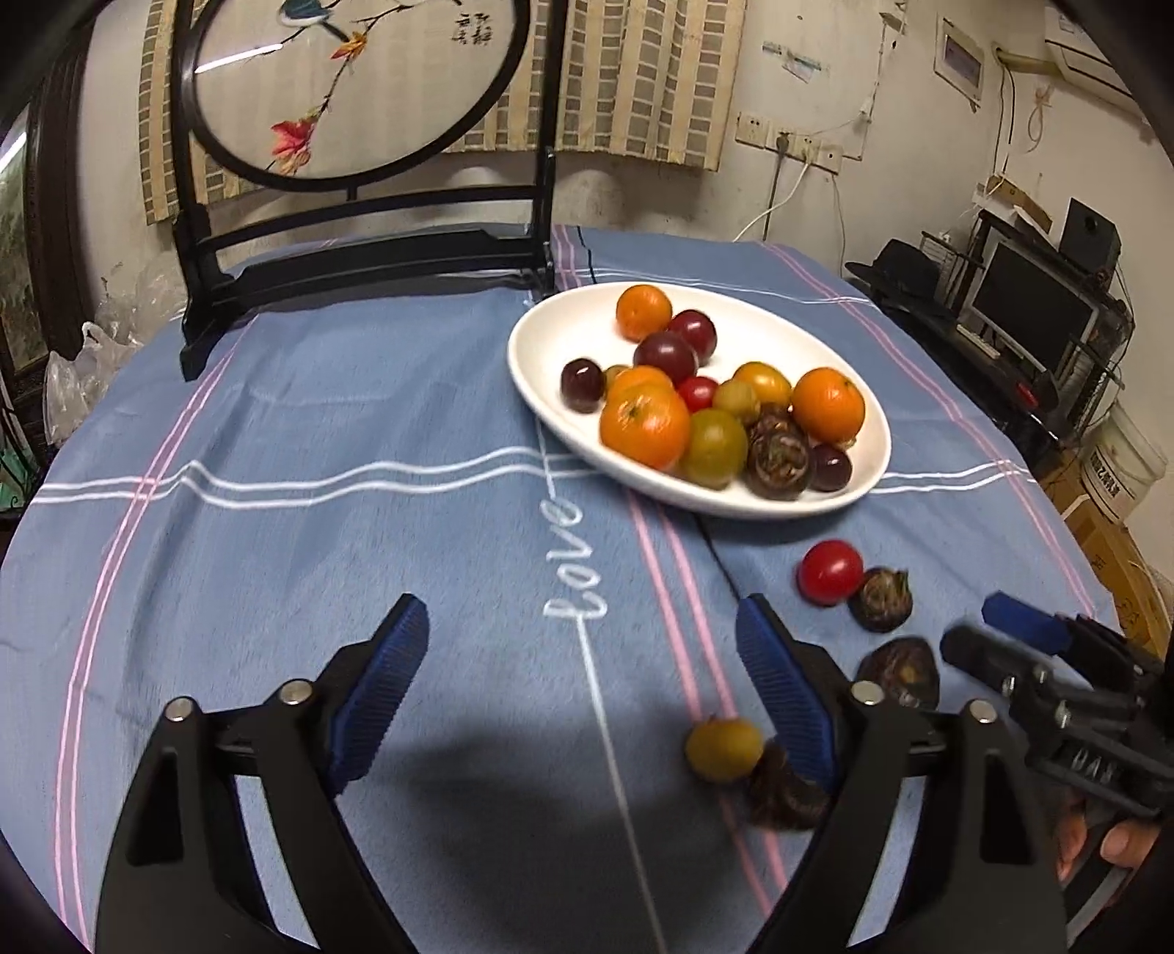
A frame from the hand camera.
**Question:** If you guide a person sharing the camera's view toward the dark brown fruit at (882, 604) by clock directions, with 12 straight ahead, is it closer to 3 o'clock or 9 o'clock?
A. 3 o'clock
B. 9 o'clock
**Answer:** A.

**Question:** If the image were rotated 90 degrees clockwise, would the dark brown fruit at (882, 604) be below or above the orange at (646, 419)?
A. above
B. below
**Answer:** B.

